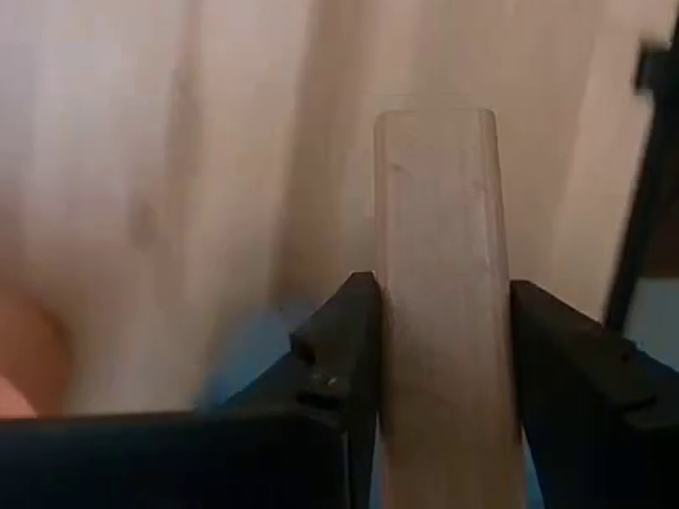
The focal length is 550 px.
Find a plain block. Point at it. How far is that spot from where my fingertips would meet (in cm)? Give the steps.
Where the fingertips would meet: pixel (445, 310), depth ~ 11.0 cm
Plain block: pixel (437, 311), depth ~ 9.5 cm
Ahead = object depth - fingertip depth = 9.5 - 11.0 = -1.5 cm
Right of the fingertips ~ -0.3 cm
Down from the fingertips ~ -0.2 cm
Distance = sqrt(ahead**2 + right**2 + down**2) = sqrt((-1.5)**2 + (-0.3)**2 + (-0.2)**2) = 1.5 cm
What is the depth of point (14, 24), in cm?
18.5
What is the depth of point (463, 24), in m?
0.242
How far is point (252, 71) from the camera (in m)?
0.215
